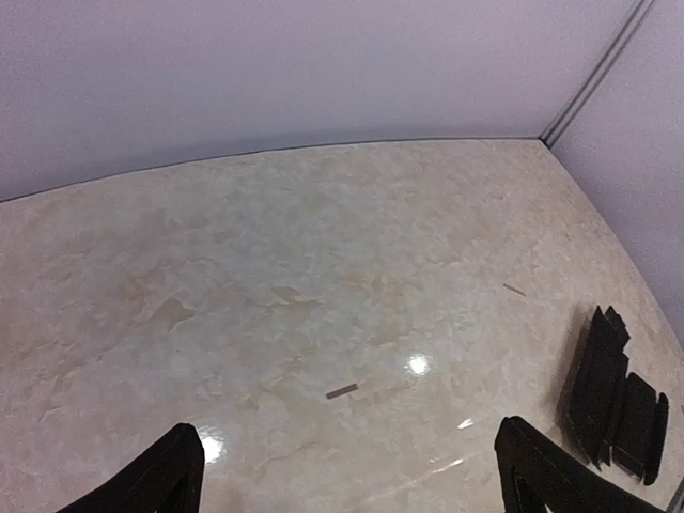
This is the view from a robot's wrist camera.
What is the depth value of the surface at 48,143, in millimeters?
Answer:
319 millimeters
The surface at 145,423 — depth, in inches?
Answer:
10.2 inches
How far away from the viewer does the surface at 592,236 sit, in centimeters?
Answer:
59.1 centimeters
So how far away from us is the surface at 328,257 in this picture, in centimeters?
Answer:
40.4 centimeters
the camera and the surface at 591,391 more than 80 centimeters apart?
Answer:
no
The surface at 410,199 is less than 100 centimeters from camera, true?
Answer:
yes
